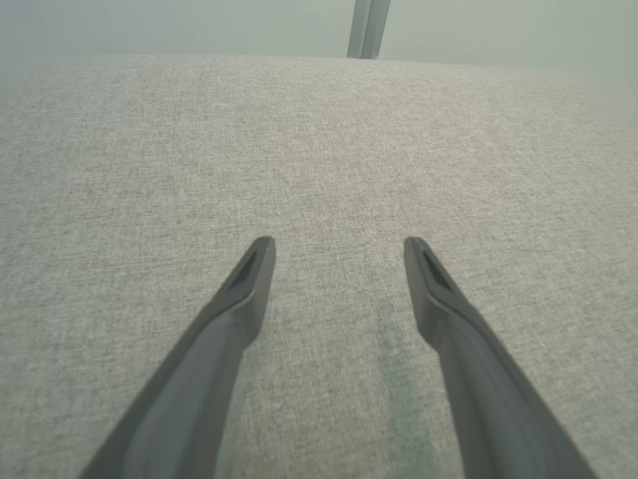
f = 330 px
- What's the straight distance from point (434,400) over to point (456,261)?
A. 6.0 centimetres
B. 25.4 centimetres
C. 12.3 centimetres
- A.
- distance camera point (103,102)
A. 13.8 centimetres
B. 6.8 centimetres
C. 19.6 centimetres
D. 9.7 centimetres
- C.
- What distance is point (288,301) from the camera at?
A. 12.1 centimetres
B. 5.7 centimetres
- A.
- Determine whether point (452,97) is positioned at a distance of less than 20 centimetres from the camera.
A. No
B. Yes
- A.
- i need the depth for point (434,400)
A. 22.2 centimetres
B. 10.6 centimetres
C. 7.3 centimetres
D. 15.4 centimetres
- B.
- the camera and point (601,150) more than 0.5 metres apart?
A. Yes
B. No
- B.
